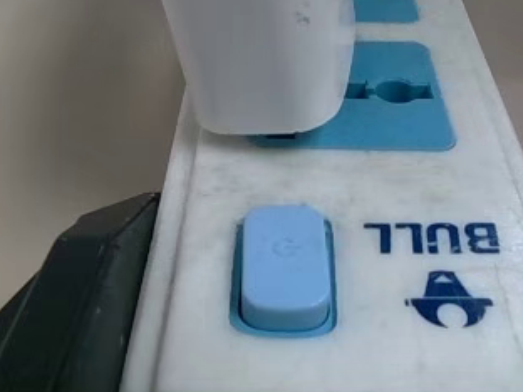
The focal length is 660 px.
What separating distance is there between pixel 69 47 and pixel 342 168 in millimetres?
114

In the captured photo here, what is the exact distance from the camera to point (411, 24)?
135 mm

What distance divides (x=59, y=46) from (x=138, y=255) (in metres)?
0.12

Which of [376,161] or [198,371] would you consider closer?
[198,371]

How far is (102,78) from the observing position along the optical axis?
0.18 meters

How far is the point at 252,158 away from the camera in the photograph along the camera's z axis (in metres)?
0.10

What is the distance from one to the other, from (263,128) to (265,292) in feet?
0.10

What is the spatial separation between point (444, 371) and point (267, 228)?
1.11 inches

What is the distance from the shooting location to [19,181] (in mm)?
146

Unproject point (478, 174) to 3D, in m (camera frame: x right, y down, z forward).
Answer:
(0.033, -0.003, 0.100)

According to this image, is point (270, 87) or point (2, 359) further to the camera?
point (270, 87)

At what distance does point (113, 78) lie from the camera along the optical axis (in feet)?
0.58

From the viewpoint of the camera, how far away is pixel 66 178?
14.7 centimetres

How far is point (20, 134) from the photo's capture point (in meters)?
0.16

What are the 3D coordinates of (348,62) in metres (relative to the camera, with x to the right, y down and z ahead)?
(0.015, -0.024, 0.116)

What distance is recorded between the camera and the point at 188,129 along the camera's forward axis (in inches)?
4.36

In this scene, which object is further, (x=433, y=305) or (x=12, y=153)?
(x=12, y=153)
